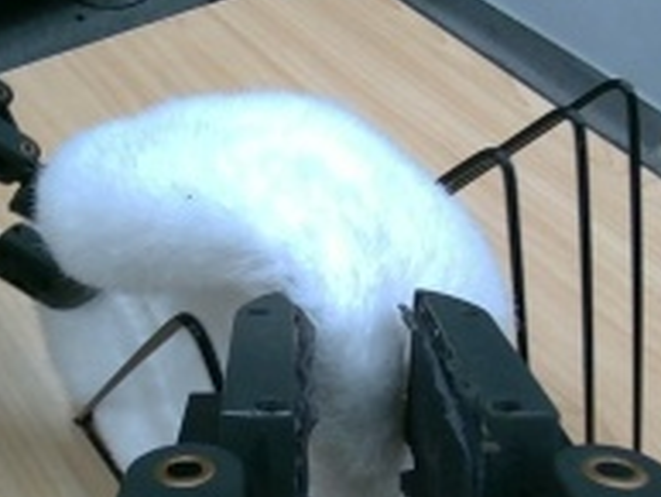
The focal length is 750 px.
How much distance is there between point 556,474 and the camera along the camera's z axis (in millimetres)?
67

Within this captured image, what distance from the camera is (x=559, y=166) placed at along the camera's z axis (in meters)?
0.483

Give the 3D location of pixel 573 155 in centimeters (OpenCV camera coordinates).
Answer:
(15.5, -5.8, 49.1)

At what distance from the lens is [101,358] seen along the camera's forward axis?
0.256 meters

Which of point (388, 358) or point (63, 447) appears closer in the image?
point (388, 358)

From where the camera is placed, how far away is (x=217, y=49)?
52.8 centimetres

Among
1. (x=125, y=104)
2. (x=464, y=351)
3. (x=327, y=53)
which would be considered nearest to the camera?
(x=464, y=351)

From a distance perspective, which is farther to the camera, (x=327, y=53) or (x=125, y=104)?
(x=327, y=53)

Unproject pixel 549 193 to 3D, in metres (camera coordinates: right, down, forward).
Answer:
(0.132, -0.032, 0.464)

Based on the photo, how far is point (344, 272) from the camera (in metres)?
0.113

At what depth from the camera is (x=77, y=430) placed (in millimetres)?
321

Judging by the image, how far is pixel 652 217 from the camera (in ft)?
1.512

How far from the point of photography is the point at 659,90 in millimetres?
1481

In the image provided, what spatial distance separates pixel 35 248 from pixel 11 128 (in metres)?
0.045

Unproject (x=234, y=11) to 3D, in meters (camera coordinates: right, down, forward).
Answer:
(-0.072, -0.174, 0.563)

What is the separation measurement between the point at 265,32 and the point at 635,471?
51.8 centimetres

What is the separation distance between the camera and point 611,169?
1.598ft

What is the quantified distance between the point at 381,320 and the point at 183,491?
5.3 cm

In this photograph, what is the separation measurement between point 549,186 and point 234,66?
0.733 feet

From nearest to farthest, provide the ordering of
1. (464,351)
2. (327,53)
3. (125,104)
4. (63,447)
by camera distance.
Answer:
(464,351)
(63,447)
(125,104)
(327,53)

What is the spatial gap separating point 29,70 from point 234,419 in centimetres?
47.6

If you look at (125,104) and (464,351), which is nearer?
(464,351)

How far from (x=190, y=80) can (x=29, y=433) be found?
0.269 meters
